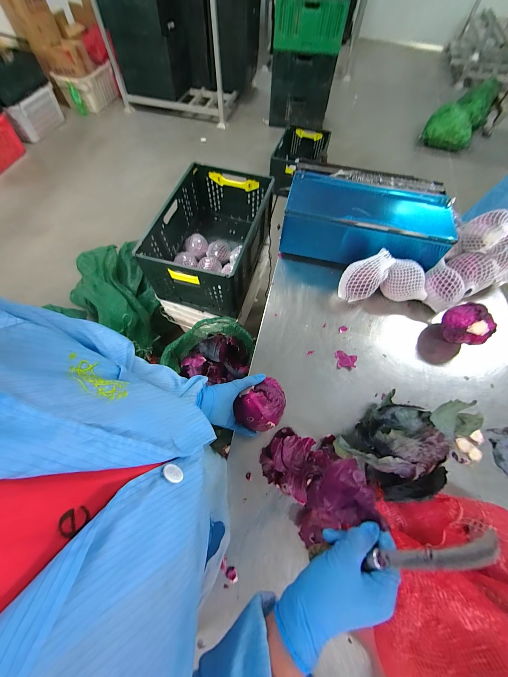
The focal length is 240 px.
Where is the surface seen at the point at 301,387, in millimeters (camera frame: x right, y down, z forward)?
(131, 135, 677)

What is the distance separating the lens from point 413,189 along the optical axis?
806 mm

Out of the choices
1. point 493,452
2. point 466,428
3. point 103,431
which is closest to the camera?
point 103,431

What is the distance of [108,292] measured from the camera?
3.893 ft

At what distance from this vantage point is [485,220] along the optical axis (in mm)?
729

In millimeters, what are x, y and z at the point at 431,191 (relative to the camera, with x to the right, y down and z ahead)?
(582, -482, 801)

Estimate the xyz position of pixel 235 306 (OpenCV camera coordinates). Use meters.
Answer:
(-0.082, -0.139, 1.060)

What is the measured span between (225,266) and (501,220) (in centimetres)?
95.4

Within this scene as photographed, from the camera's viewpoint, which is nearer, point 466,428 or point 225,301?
point 466,428

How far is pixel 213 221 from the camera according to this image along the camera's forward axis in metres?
1.472

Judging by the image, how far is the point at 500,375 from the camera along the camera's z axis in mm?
715

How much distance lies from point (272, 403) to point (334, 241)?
579 mm

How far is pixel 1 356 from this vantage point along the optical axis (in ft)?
0.615

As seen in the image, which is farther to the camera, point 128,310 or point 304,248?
point 128,310

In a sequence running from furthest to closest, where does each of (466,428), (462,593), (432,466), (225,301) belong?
(225,301) → (466,428) → (432,466) → (462,593)

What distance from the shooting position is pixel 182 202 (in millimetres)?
1176

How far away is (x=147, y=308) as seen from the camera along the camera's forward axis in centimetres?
132.8

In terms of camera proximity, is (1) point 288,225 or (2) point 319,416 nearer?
(2) point 319,416

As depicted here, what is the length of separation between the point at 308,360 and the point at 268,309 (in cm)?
20.2

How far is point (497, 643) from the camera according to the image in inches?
13.02

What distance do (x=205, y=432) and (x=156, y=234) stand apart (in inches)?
39.85

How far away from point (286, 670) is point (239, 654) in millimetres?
46

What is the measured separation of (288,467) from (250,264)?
2.876ft
